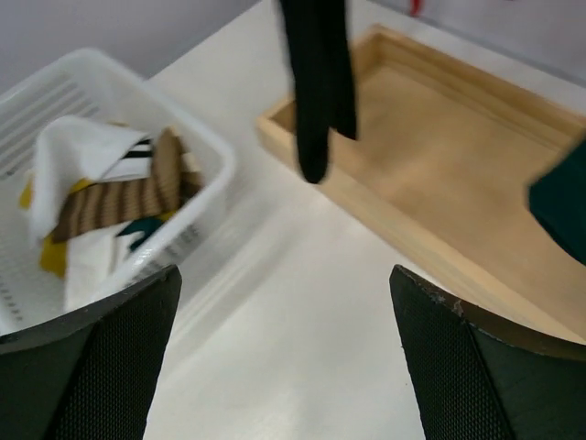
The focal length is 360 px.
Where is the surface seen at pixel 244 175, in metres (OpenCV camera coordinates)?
(-0.063, -0.063, 0.473)

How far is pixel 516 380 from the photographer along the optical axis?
0.220 feet

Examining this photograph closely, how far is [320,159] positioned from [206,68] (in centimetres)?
39.1

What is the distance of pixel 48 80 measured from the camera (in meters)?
0.478

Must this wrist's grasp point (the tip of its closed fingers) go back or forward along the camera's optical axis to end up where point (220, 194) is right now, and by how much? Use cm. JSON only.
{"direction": "forward", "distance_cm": 20.1}

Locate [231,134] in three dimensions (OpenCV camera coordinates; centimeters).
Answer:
(-8.8, -12.7, 51.3)

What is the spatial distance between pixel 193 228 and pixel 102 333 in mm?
306

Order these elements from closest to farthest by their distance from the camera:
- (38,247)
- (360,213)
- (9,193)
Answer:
(360,213)
(38,247)
(9,193)

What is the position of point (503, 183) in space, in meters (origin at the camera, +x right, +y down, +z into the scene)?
(0.241, -0.045, 0.408)

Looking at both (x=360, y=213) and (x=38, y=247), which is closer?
(x=360, y=213)

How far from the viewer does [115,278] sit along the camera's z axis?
1.017 ft

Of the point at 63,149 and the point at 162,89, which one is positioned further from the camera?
the point at 162,89

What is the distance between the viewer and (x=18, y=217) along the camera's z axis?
471 millimetres

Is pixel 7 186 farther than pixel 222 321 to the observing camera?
Yes

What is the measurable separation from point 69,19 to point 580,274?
0.744 m

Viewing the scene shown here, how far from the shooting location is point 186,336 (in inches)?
15.05

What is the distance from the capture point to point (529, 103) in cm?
40.4

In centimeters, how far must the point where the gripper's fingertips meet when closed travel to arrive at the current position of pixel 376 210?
23.6

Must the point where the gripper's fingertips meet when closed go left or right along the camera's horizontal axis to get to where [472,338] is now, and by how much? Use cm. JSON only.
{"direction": "right", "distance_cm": 4.6}

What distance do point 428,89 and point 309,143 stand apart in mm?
298

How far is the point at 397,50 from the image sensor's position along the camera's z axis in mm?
493

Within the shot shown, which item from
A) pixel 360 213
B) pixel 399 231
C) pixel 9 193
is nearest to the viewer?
pixel 399 231

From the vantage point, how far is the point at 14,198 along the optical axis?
0.490 m

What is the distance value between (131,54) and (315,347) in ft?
1.947

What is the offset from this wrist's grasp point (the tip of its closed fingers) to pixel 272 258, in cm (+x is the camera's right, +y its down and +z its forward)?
(-2.0, 2.0, 26.3)

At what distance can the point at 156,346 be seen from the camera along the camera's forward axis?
0.394 ft

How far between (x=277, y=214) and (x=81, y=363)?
1.196ft
